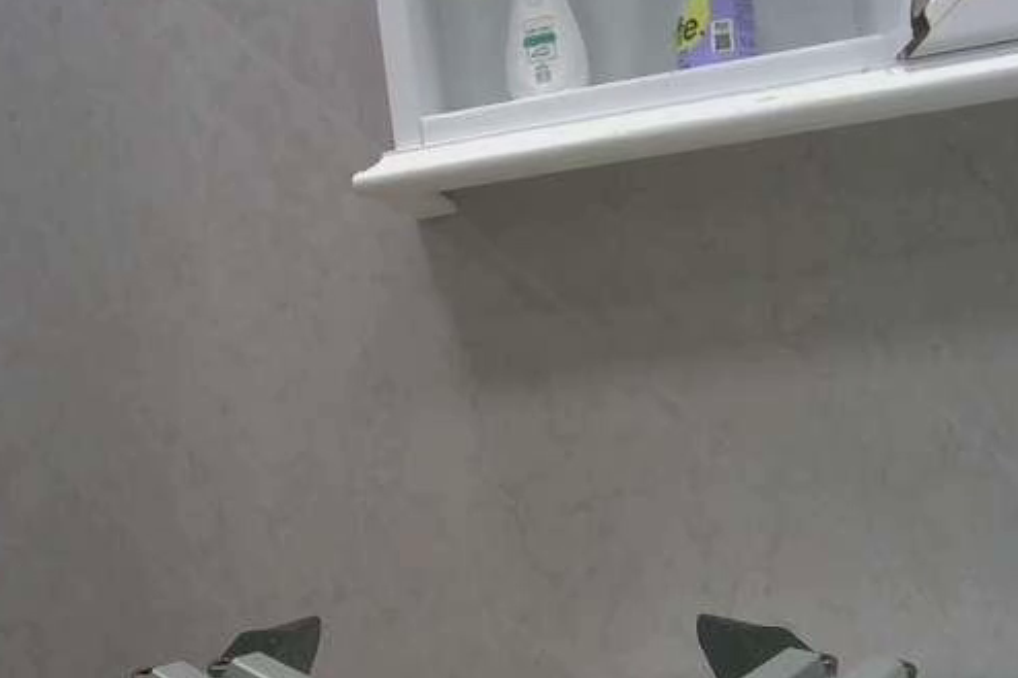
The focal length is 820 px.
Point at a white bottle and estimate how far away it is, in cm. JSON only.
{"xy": [545, 48], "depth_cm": 47.3}
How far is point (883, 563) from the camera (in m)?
0.547
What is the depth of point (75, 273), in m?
0.645
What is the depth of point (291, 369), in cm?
61.8
